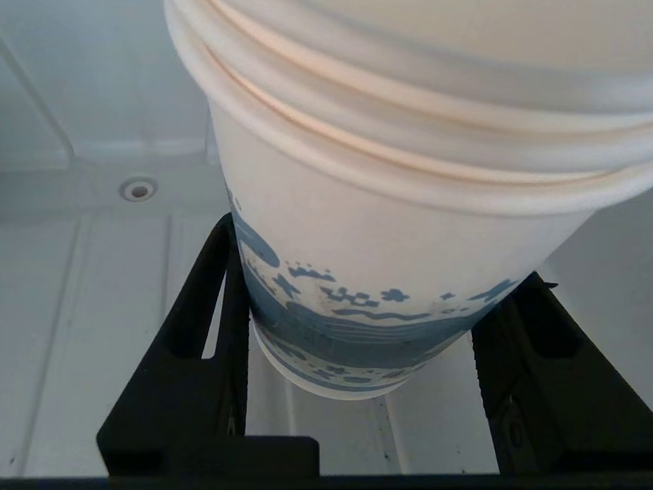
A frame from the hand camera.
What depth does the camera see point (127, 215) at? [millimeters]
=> 160 mm
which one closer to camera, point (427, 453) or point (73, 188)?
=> point (427, 453)
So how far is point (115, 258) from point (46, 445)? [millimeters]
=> 59 mm
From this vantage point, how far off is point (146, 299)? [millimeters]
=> 144 mm
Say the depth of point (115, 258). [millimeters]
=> 151 mm
